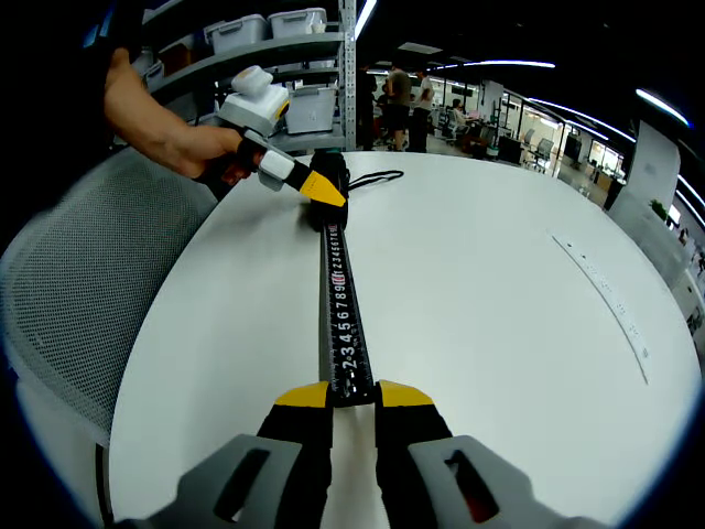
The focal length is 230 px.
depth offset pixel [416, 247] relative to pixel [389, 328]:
7.8 centimetres
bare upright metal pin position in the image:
no bare upright metal pin in this image
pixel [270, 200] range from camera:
35.6 centimetres
